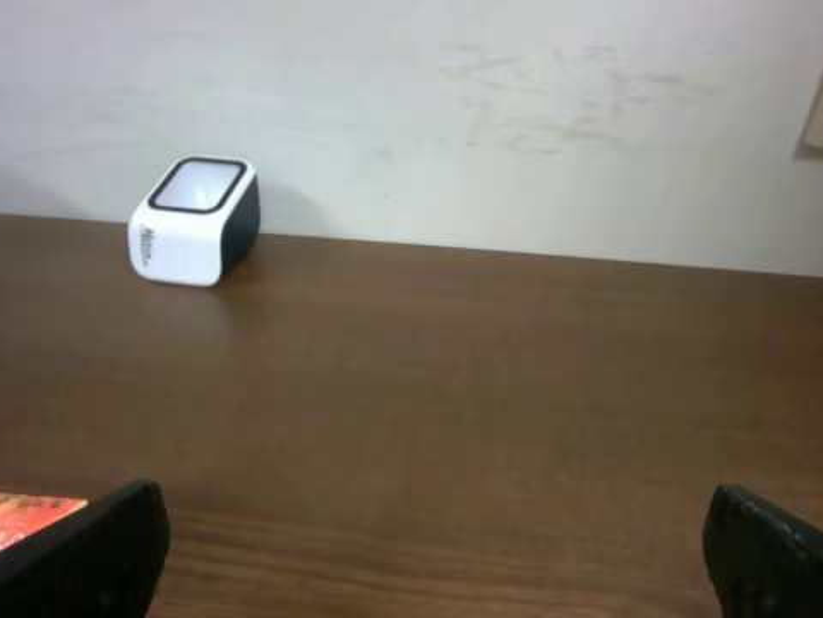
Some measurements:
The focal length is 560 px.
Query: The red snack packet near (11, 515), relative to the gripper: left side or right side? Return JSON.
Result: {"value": "left"}
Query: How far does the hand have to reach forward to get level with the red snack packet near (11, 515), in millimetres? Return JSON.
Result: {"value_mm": 120}
